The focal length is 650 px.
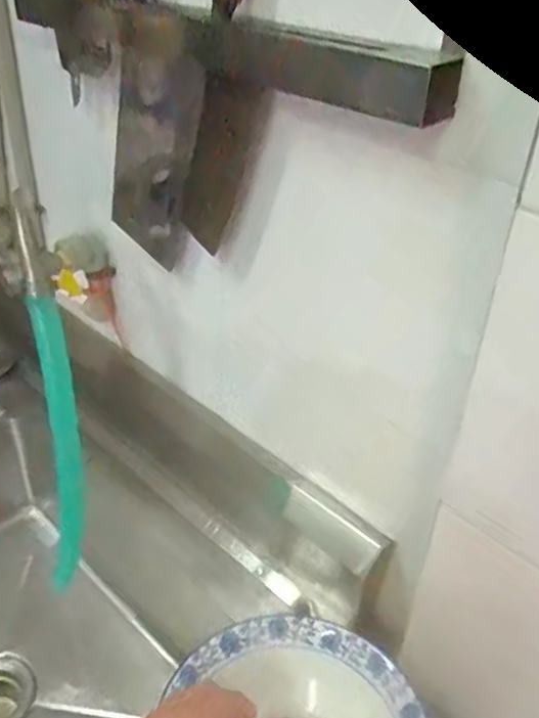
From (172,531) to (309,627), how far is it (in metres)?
0.417

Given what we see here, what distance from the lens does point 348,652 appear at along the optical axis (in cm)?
58.7

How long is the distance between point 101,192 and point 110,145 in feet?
0.211

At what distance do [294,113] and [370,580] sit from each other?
45.7cm

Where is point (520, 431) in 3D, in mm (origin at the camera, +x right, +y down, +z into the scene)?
(204, 59, 525)

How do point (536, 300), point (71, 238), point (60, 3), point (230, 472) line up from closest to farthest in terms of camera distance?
point (536, 300) → point (60, 3) → point (71, 238) → point (230, 472)

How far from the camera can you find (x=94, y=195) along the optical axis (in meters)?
0.788

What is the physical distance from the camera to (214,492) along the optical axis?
0.972m

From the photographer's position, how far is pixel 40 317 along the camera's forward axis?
1.825 feet

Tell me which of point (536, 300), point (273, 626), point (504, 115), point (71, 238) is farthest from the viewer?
point (71, 238)

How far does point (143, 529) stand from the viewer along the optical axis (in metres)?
0.991

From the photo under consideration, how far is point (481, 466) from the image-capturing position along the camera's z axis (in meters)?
0.536

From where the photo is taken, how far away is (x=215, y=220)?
2.072ft

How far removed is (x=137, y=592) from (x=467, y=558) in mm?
579

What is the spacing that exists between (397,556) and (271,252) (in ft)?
1.053

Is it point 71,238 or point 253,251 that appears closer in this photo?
point 253,251

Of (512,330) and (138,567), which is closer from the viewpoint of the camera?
(512,330)

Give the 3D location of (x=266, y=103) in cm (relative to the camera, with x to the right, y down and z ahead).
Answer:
(-0.2, -20.9, 54.5)

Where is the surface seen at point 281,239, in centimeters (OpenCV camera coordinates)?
(1.1, -11.0, 60.9)

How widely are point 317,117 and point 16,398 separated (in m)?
0.647

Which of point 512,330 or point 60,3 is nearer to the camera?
point 512,330

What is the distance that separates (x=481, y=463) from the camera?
21.09 inches

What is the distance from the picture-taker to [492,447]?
0.533m
